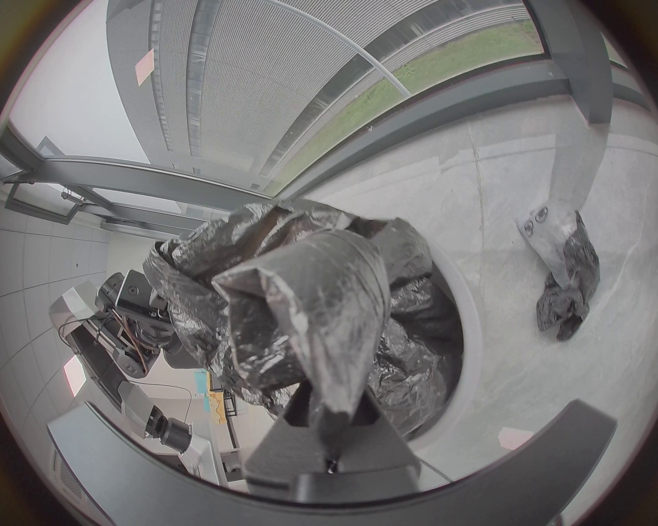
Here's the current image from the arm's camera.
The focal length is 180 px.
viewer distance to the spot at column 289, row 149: 24.4 in
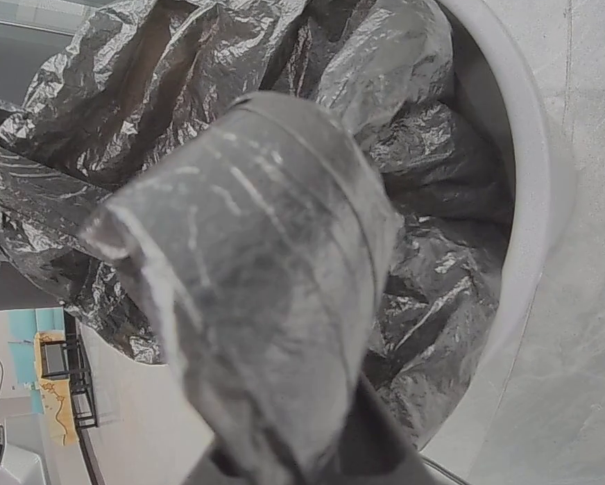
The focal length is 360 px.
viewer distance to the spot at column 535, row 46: 10.3 in
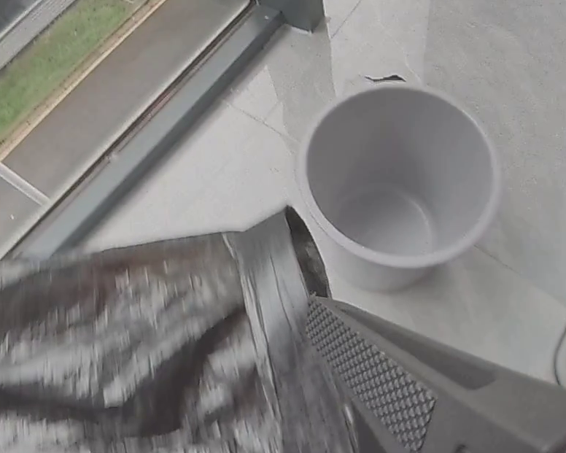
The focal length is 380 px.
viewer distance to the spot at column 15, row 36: 16.5 in
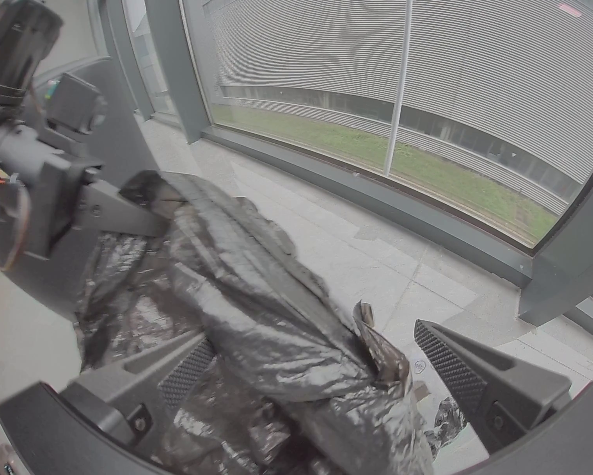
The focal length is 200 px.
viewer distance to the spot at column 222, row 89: 28.3 in
